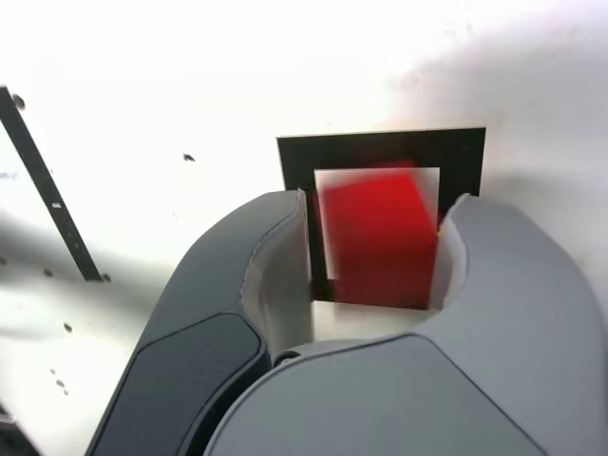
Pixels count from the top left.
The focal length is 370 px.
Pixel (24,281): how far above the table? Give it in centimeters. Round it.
0
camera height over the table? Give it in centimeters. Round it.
18
